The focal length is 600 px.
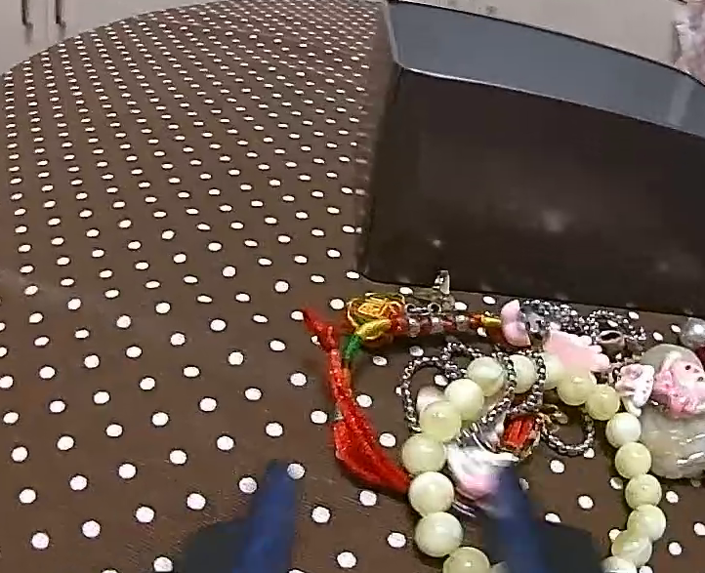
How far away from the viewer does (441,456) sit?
0.127 metres

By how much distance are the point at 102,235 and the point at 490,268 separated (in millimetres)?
124

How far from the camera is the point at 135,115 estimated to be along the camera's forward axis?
25.6 centimetres

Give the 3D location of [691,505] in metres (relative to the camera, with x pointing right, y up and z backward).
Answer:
(0.089, -0.057, -0.133)

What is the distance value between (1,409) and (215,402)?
0.054 meters

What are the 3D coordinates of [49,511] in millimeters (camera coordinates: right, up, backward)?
(-65, -46, -110)

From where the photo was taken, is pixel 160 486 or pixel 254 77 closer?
pixel 160 486

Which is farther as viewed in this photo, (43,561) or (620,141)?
(620,141)

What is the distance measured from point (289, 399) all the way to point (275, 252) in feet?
0.196

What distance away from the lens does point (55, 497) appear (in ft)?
0.371

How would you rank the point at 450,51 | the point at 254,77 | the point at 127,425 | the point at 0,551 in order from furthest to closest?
1. the point at 254,77
2. the point at 450,51
3. the point at 127,425
4. the point at 0,551

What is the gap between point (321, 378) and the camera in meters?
0.151

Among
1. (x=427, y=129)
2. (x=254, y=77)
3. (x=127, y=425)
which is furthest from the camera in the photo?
(x=254, y=77)

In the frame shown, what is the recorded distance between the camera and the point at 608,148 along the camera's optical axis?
156 millimetres

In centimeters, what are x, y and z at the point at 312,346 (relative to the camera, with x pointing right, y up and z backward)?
(-1.0, -1.6, -15.9)

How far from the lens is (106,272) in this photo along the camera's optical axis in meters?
0.172

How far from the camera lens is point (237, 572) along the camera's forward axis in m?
0.079

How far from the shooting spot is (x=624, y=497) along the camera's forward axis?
0.434 feet

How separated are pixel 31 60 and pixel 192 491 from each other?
0.305 metres

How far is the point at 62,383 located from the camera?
0.450 feet

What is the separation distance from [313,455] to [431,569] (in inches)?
1.45

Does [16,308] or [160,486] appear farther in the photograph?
[16,308]

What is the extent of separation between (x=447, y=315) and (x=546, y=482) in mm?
53
